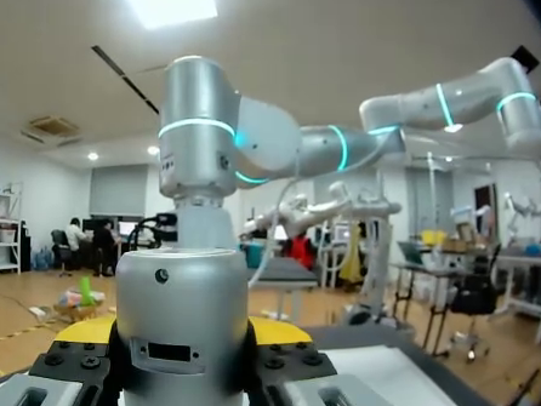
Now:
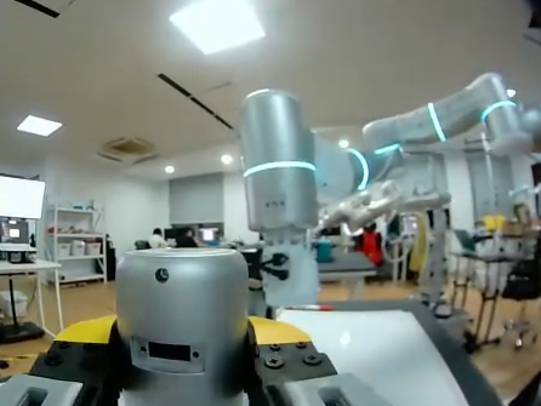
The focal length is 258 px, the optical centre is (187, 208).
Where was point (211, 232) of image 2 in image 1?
[130, 226]
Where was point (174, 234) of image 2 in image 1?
[92, 226]
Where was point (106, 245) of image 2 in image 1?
[21, 233]
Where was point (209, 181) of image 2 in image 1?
[133, 172]
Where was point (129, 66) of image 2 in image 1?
[63, 33]
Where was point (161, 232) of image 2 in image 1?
[80, 222]
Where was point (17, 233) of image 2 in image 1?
out of view
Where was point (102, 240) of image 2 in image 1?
[17, 227]
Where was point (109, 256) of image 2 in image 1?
[24, 245]
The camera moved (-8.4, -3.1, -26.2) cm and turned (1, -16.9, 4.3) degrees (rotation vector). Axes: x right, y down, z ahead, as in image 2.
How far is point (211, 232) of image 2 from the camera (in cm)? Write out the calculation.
Same point in image 1: (130, 226)
Lens distortion: small
With the camera's turn undone = (130, 226) rotated by (-1, 16.9, -4.3) degrees = (209, 231)
Parallax in x = 209 - 211 = -2 px, too small to triangulate
Depth by eye ≈ 580.6 cm
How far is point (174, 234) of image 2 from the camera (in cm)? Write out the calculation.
Same point in image 1: (92, 226)
Lens distortion: too large to triangulate
Depth by eye ≈ 612.3 cm
